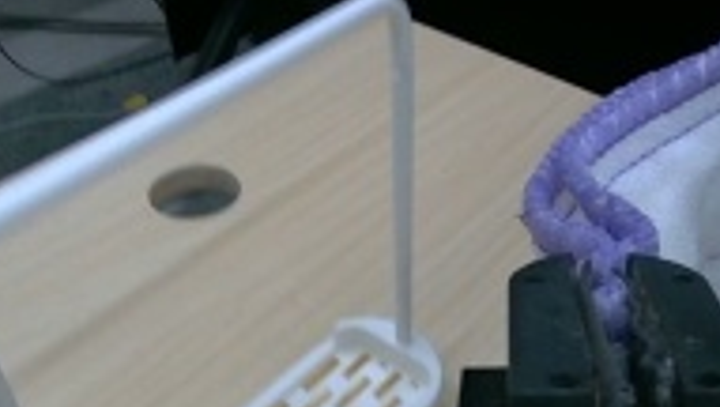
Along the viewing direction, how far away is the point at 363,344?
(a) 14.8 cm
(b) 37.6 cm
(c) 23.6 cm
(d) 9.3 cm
b
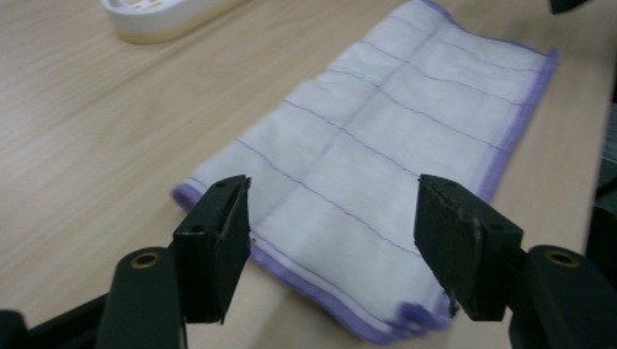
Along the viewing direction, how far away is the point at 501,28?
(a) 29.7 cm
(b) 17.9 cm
a
